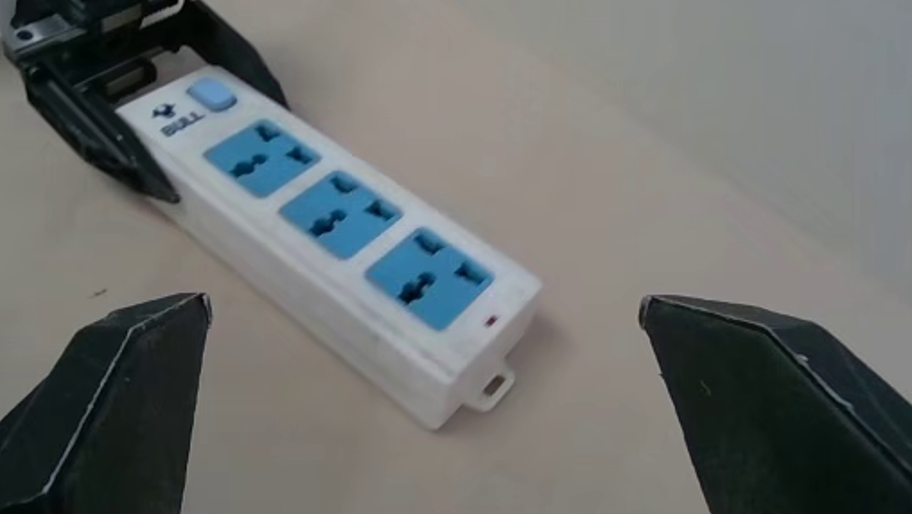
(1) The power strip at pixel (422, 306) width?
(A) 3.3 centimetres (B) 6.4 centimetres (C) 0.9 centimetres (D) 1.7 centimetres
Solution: (B) 6.4 centimetres
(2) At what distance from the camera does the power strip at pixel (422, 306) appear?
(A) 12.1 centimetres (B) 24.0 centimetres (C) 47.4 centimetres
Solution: (B) 24.0 centimetres
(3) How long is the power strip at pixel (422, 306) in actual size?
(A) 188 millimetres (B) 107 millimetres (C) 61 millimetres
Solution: (A) 188 millimetres
